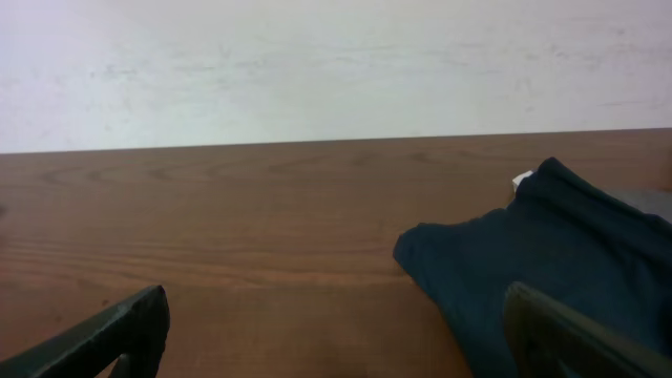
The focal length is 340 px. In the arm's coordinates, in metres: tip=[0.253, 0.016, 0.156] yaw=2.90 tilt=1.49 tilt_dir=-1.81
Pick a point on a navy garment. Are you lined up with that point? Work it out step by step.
Navy garment: pixel (572, 243)
Going straight down, the gripper lands: below the image
Gap right in the image ≈ 0.211 m
Gap up in the image ≈ 0.185 m
Image right, in the arm's axes = (cos(yaw), sin(yaw)) = (cos(2.90), sin(2.90)) = (-0.971, 0.239)
Image up, in the arm's axes = (-sin(yaw), cos(yaw)) = (-0.239, -0.971)
Move = gap right * image right + gap up * image up = 0.211 * (-0.971, 0.239) + 0.185 * (-0.239, -0.971) = (-0.249, -0.129) m
Goal = tip + move = (0.253, 0.016) + (-0.249, -0.129) = (0.004, -0.113) m
Distance to move = sqrt((-0.249)^2 + (-0.129)^2) = 0.280 m
Lined up (within 0.02 m)? 0.280 >= 0.02, so no
